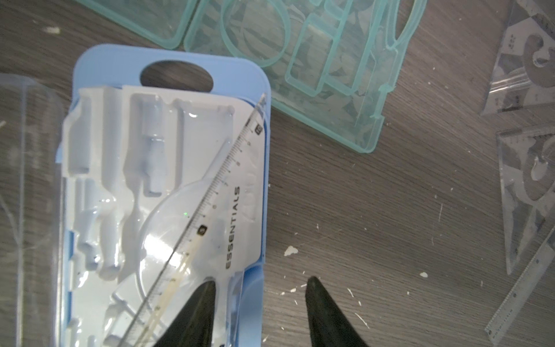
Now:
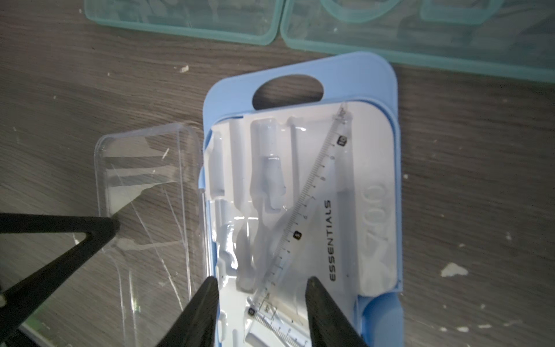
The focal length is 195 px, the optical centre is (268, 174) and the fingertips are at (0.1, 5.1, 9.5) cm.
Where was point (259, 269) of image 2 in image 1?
[129, 259]
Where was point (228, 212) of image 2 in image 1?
[94, 195]
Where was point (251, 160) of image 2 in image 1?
[128, 137]
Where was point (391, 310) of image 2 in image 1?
[256, 279]
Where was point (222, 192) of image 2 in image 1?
[86, 170]
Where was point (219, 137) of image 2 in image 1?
[89, 104]
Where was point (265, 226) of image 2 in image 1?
[141, 210]
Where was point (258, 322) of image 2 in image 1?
[125, 319]
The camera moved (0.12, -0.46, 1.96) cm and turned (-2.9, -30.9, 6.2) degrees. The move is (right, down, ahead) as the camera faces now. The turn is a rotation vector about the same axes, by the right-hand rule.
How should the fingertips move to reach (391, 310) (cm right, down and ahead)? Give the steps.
In image 1: (256, 279)
Lens distortion: small
Corrected for the turn = (256, 279) rotated by (2.9, 30.9, -6.2) degrees = (381, 275)
Disparity in y = 275 - 310 = -35 px
Pixels from centre = 275 - 174 = 101 px
Depth = (focal length * move down - pixels from centre * move ahead) / disparity = (195 * (-0.46) - 101 * 1.96) / (-35) = (-89.7 - 197.96) / (-35) = -287.66 / (-35) = 8.2 cm
Right of the camera ≈ 5.2 cm
Down from the camera ≈ 5.4 cm
Offset = (right, down, depth) - fingertips = (5.2, 5.4, 8.2) - (0.1, 5.1, 9.5) = (5.1, 0.3, -1.3) cm
If I closed now, would that point be between the fingertips? no
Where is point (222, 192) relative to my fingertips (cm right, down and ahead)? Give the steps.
In image 1: (86, 170)
Lens distortion: small, but non-square pixels can throw off triangulation
Depth ≈ 11.2 cm
Right of the camera = (x - centre x) * depth / focal length = (222 - 268) * 11.2 / 195 = -2.6 cm
Down from the camera = (y - centre y) * depth / focal length = (192 - 174) * 11.2 / 195 = 1.0 cm
Offset = (right, down, depth) - fingertips = (-2.6, 1.0, 11.2) - (0.1, 5.1, 9.5) = (-2.7, -4.1, 1.7) cm
If I closed now, would that point be between the fingertips? no
